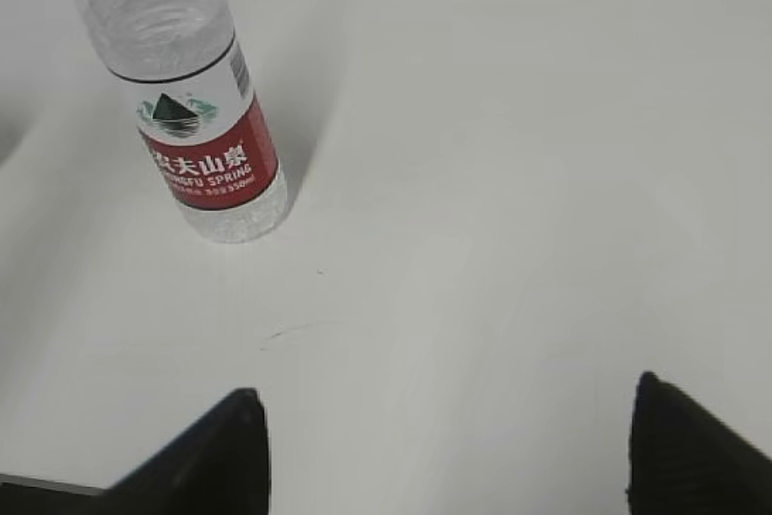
gripper lateral delta to the bottle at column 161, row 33: Left: 12.2 centimetres.
remaining stroke from the jaw tips to the bottle: 23.2 centimetres.
Vertical gripper aim correction toward the bottle (wrist cam): Up.
